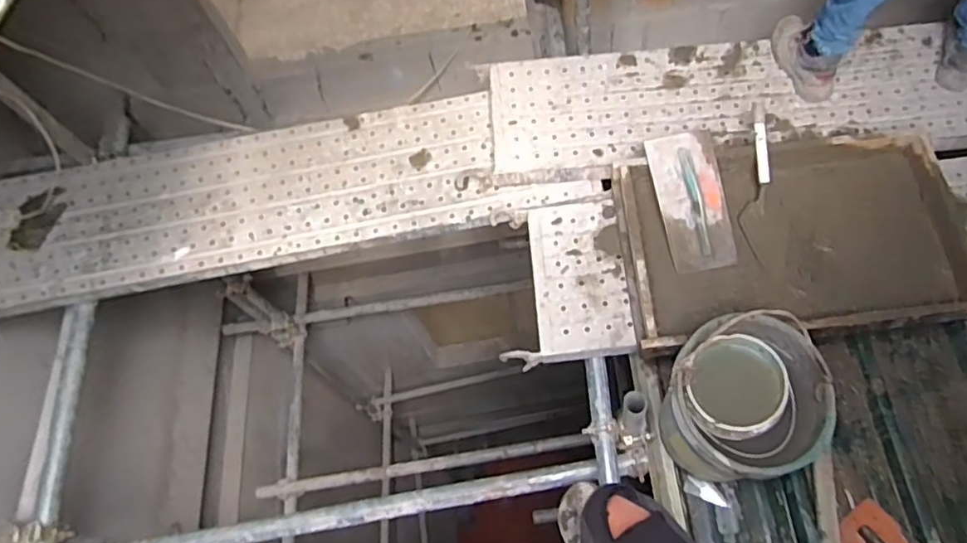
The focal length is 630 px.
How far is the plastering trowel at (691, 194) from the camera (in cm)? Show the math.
Edges: (674, 134), (705, 270)
True size: about 33.9 cm
Apparent size = sqrt((705 - 674)^2 + (270 - 134)^2) = 139 px
Depth = focal length * true size / apparent size = 630 * 33.9 / 139 = 153.6 cm
